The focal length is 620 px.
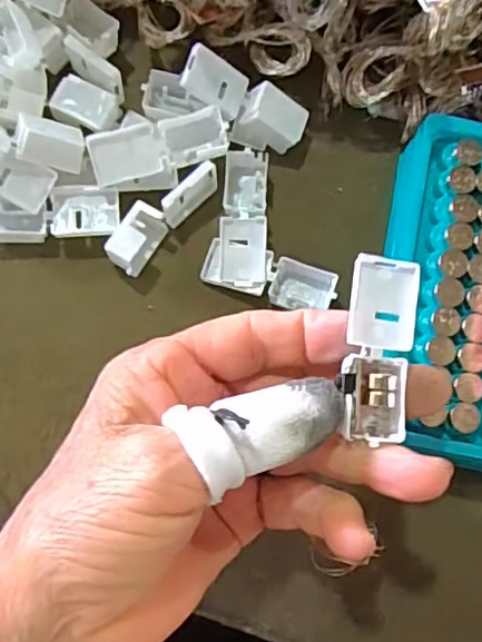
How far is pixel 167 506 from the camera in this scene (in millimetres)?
161

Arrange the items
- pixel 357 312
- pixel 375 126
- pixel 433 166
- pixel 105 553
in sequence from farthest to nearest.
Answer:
1. pixel 375 126
2. pixel 433 166
3. pixel 357 312
4. pixel 105 553

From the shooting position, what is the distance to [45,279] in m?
0.26

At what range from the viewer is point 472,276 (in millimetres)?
242

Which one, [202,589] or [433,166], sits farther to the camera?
[433,166]

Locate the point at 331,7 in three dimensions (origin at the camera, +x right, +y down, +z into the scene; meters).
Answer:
(0.034, -0.116, 0.244)

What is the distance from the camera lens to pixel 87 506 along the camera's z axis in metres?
0.16

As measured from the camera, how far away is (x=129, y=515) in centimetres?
15.9

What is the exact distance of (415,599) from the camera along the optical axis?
25.0cm

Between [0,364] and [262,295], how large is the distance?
11.1 cm

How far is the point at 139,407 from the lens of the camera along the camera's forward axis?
18.6cm

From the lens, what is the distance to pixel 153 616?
177 mm

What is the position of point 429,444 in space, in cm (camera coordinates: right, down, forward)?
(7.1, 4.7, 23.3)

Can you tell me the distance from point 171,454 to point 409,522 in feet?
0.44

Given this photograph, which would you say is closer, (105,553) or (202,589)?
(105,553)

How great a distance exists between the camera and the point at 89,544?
160mm

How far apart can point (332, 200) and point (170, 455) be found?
0.526 feet

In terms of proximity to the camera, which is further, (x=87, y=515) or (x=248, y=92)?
(x=248, y=92)

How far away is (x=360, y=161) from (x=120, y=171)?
0.350 ft

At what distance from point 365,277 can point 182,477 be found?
3.25 inches

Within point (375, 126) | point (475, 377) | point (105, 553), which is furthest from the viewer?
point (375, 126)

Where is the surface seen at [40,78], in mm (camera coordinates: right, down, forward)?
(-81, -97, 259)

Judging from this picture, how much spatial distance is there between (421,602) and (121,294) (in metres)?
0.18
